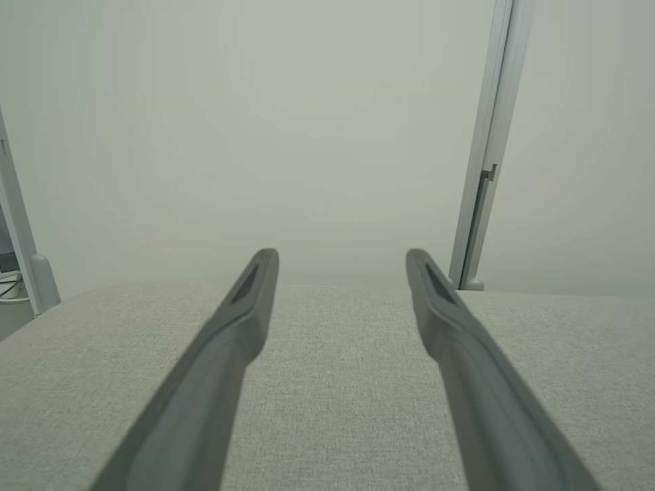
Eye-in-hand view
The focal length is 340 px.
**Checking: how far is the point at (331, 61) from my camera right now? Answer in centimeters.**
62.7 centimeters

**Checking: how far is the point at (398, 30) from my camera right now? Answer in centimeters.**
59.4 centimeters

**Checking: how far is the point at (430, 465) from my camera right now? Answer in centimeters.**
23.0 centimeters

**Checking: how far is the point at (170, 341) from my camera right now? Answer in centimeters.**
36.4 centimeters

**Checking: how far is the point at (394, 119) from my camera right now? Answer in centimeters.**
65.5 centimeters

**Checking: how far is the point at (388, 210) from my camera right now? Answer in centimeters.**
72.9 centimeters

